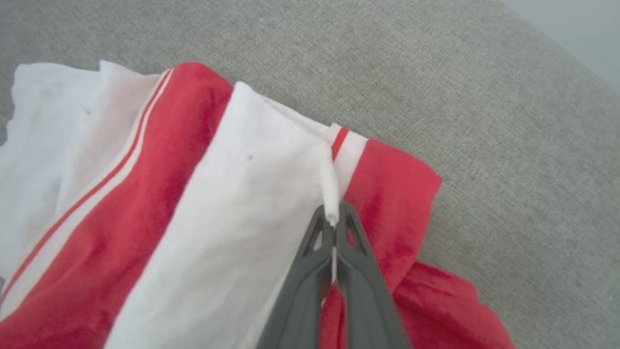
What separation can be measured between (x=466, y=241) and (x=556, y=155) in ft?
0.26

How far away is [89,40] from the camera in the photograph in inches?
6.53

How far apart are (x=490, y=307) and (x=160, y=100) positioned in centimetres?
18.1

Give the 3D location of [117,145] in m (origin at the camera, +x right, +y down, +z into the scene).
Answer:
(-0.087, -0.013, 0.131)

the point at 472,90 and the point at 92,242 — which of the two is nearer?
the point at 92,242

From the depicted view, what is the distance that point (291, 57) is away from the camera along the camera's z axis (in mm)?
162

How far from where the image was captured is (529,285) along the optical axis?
136mm

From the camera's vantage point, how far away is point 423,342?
116mm

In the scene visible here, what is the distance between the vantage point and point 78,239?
11.0 cm

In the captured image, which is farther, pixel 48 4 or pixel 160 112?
pixel 48 4

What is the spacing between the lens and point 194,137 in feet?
0.40

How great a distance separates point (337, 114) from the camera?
0.15 metres

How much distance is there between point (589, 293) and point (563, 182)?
5.9 cm

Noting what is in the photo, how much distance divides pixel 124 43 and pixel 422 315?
212 mm

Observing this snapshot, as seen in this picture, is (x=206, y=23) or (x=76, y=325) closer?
(x=76, y=325)

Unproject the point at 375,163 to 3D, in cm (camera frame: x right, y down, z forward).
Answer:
(2.9, -0.5, 12.3)

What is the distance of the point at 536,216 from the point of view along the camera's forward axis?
0.470ft
